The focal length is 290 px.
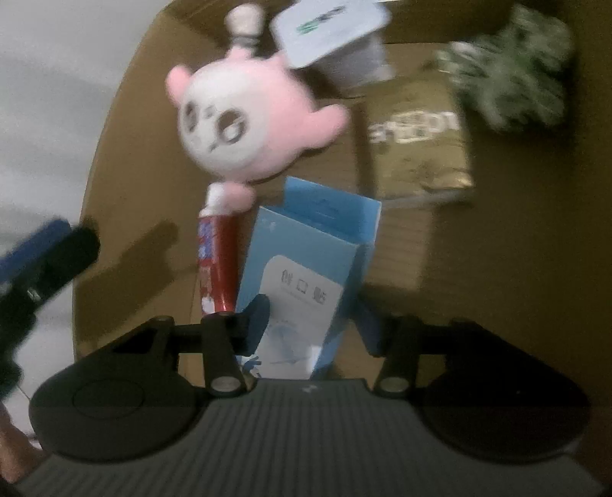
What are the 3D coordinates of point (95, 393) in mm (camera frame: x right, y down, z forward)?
(-51, 37, 47)

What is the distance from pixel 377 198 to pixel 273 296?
7.6 cm

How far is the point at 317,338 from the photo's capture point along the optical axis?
0.133 metres

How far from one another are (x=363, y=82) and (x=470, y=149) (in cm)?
8.2

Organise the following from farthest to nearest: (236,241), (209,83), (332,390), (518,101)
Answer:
(236,241) → (209,83) → (518,101) → (332,390)

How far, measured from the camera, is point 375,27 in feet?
0.401

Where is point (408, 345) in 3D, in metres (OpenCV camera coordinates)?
(0.032, 0.033, 0.082)

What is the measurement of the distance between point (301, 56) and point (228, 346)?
15.1cm

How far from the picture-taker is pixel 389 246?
0.559 feet

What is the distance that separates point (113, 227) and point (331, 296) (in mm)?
169

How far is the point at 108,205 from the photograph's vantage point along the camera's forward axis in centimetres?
17.5

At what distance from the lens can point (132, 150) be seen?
0.612 ft

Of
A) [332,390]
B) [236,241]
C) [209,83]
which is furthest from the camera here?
[236,241]

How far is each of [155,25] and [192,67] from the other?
6.0cm

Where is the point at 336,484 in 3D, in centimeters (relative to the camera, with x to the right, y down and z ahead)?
(0.5, 4.1, 3.5)

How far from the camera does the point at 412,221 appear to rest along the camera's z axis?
0.163 meters

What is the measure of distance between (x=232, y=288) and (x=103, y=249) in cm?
10.7

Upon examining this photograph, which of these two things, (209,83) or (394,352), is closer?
(394,352)

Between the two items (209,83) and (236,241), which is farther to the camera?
(236,241)

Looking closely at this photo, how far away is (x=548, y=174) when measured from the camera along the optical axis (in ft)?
0.390

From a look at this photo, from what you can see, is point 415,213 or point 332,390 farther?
point 415,213

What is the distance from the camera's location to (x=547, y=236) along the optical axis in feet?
0.391

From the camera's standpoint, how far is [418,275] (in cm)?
16.0
